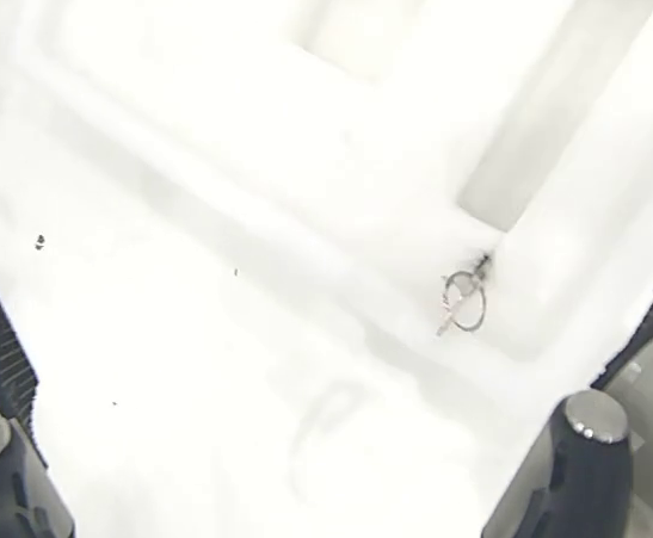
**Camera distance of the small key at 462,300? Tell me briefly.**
That's 22.6 centimetres.

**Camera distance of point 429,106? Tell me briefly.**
That's 22.7 centimetres.

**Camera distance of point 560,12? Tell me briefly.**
That's 20.8 centimetres.

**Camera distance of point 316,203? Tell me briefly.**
That's 24.5 centimetres.

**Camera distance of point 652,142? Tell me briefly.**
That's 20.0 centimetres.

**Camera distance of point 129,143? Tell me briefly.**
That's 27.0 centimetres.

